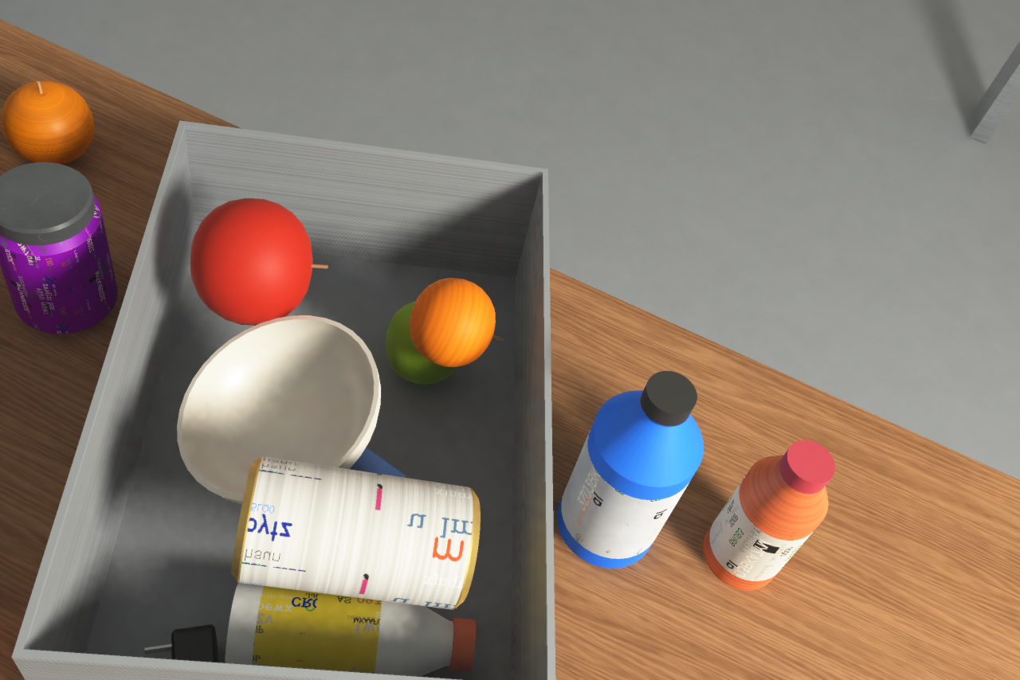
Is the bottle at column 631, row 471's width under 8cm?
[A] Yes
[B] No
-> [A] Yes
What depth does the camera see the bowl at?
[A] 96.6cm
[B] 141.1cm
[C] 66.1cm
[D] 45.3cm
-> [C] 66.1cm
